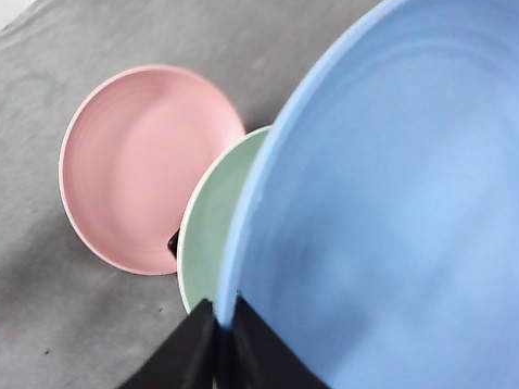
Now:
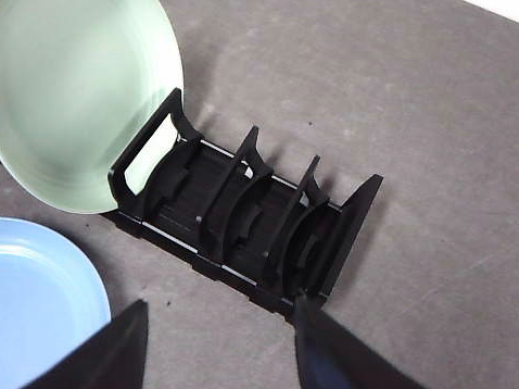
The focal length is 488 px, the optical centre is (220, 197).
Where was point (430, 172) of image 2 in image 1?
out of view
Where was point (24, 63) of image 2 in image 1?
[217, 229]
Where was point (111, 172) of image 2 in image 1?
hidden
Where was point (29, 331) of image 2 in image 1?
out of view
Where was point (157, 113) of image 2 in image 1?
hidden
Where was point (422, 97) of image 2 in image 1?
out of view
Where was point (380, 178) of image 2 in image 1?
out of view
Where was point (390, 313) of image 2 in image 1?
out of view
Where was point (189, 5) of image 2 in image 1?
hidden
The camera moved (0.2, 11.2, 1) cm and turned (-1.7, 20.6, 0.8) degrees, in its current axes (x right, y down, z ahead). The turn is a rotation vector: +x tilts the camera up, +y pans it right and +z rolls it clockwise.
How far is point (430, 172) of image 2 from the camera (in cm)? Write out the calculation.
In image 1: out of view, so can't triangulate
Estimated depth ≈ 49.4 cm
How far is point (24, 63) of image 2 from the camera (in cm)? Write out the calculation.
In image 1: (217, 229)
Lens distortion: small
Corrected for the turn = (217, 229) rotated by (1.7, -20.6, -0.8) degrees = (34, 217)
Disparity in y = 217 − 63 = 154 px
Pixels from centre = 217 − 197 = 20 px
Depth = (focal length × move down − pixels from centre × move ahead) ÷ disparity = (488 × 11.2 − 20 × 1) ÷ 154 = (5465.6 − 20) ÷ 154 = 5445.6 ÷ 154 = 35.4 cm
